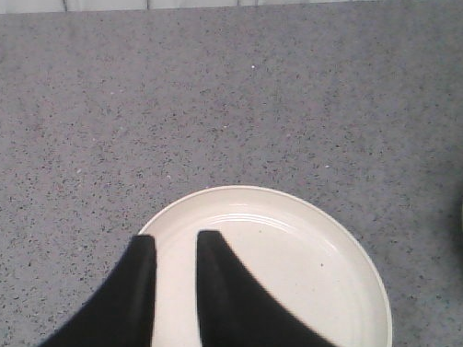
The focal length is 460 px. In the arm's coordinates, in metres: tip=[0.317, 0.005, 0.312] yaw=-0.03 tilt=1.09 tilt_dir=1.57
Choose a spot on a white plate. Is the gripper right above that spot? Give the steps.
White plate: at (300, 254)
Spot straight below the gripper: below the image
Error right in the image ≈ 0.094 m
Error up in the image ≈ 0.123 m
Image right, in the arm's axes = (cos(yaw), sin(yaw)) = (cos(-0.03), sin(-0.03)) = (1.000, -0.030)
Image up, in the arm's axes = (-sin(yaw), cos(yaw)) = (0.030, 1.000)
Move = error right × image right + error up × image up = 0.094 × (1.000, -0.030) + 0.123 × (0.030, 1.000) = (0.098, 0.120) m
Target = tip + move = (0.317, 0.005) + (0.098, 0.120) = (0.415, 0.125) m
Length of the move = √(0.098² + 0.120²) = 0.155 m
Lined up (within 0.02 m)? 0.155 ≥ 0.02, so no
